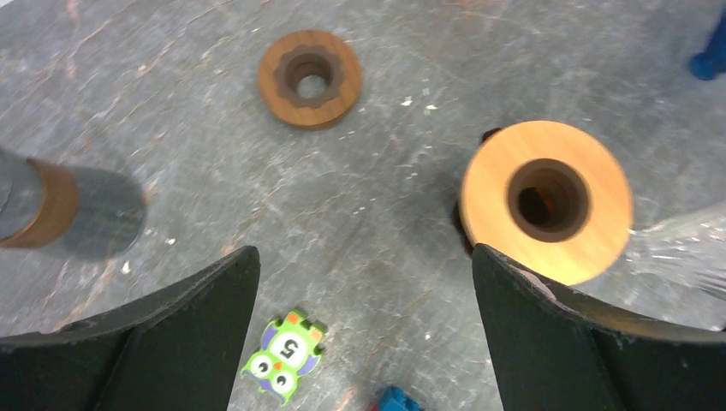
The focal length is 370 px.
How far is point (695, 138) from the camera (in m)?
0.371
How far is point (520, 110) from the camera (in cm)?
37.5
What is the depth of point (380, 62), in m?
0.384
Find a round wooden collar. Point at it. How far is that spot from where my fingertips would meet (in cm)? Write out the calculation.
Where the fingertips would meet: at (364, 253), depth ≈ 14.9 cm
Round wooden collar: at (308, 53), depth ≈ 35.5 cm
Ahead = object depth - fingertip depth = 35.5 - 14.9 = 20.6 cm
Right of the fingertips ≈ -5.6 cm
Down from the fingertips ≈ -16.6 cm
Straight-line distance = √(ahead² + right² + down²) = √(20.6² + (-5.6)² + (-16.6)²) = 27.0 cm
